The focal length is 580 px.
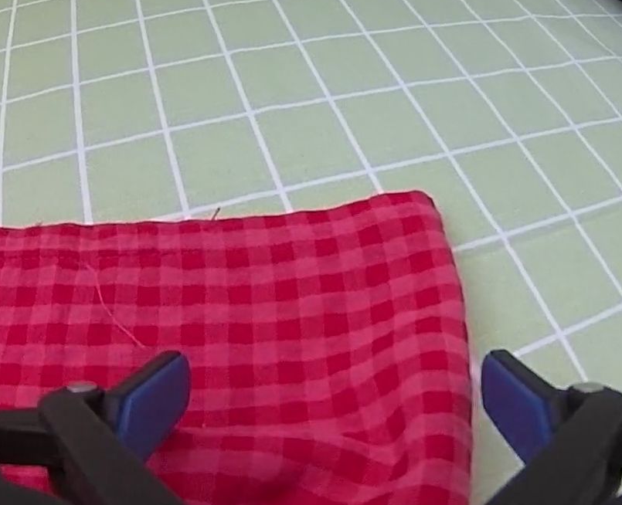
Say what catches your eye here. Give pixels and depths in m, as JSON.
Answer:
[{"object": "green grid sheet", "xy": [328, 52], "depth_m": 0.278}]

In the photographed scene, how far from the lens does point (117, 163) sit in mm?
228

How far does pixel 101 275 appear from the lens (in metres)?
0.193

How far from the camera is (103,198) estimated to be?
0.217 meters

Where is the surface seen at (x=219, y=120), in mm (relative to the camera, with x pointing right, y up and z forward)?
(-40, 58, 246)

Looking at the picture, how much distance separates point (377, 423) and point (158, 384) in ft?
0.247

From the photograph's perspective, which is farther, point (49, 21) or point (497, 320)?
point (49, 21)

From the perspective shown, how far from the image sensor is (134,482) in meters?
0.065

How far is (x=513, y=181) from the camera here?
237mm

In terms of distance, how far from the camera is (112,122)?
241mm

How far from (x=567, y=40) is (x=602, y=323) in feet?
0.637

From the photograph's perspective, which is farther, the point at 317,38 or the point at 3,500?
the point at 317,38

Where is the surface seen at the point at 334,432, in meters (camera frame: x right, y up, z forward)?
(0.007, -0.054, 0.167)

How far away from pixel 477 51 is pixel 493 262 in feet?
0.455

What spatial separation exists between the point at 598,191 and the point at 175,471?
0.211 metres

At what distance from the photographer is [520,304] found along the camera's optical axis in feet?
0.666

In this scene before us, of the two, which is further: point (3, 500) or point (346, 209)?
point (346, 209)

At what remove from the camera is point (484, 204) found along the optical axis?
228 mm
